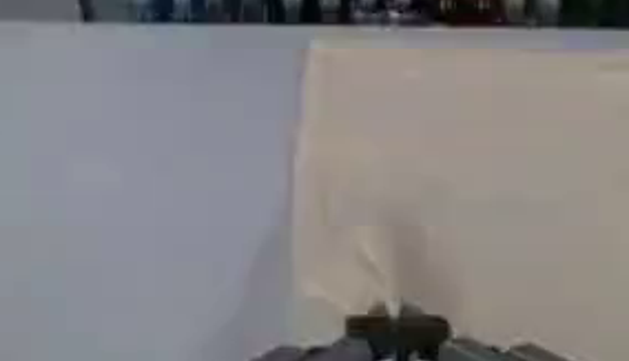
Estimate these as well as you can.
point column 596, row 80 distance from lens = 0.549 meters
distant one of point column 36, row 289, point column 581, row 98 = Point column 581, row 98
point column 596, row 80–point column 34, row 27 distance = 0.475 meters
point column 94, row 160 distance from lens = 0.453 meters
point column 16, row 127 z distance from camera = 0.489 meters
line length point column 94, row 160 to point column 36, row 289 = 0.120 meters
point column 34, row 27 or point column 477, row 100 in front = Point column 477, row 100
